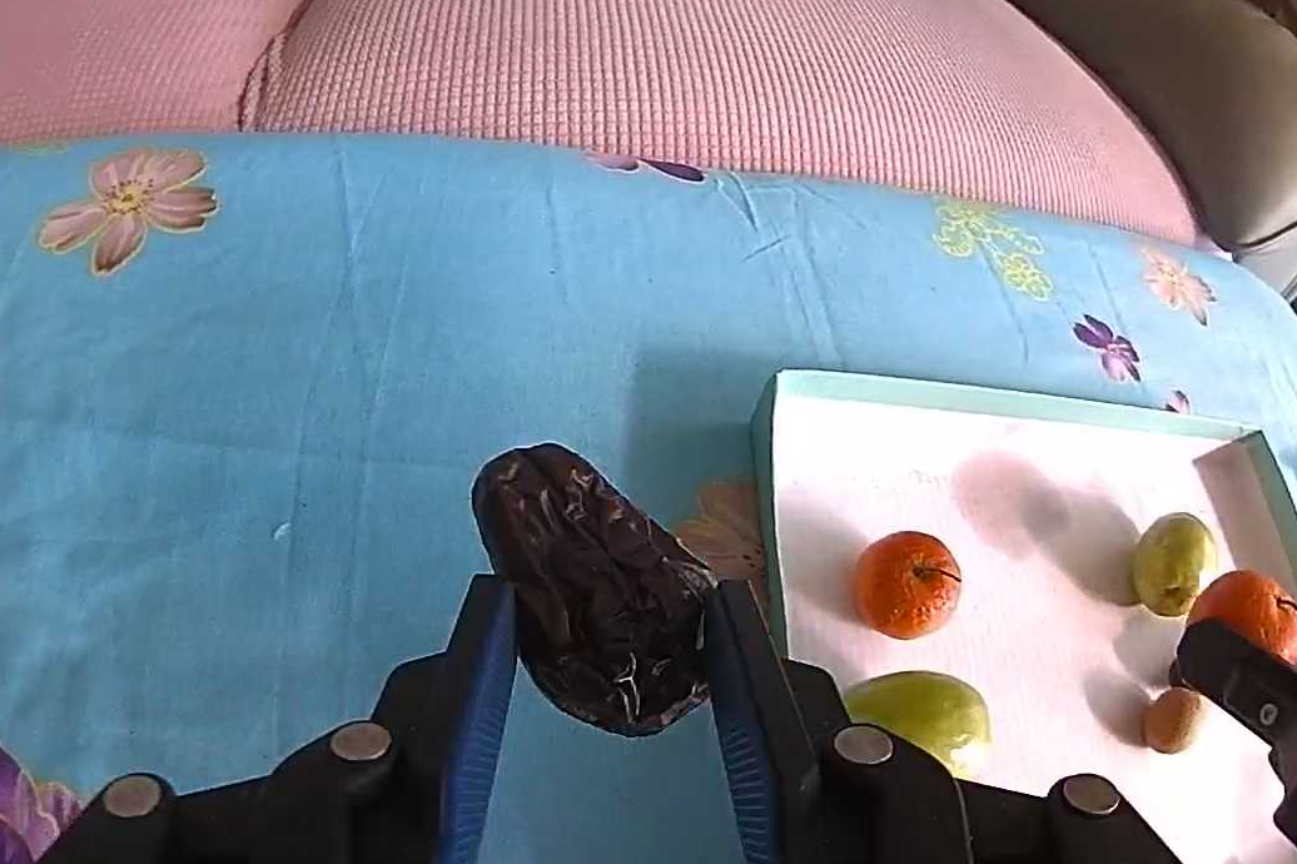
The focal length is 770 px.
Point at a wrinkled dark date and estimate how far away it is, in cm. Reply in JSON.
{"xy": [612, 600], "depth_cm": 11.9}
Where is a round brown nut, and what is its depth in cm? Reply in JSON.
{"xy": [1176, 719], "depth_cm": 20.6}
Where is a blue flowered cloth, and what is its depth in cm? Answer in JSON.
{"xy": [56, 471], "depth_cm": 22.0}
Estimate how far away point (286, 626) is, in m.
0.211
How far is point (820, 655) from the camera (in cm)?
23.1
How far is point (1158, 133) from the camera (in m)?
0.552
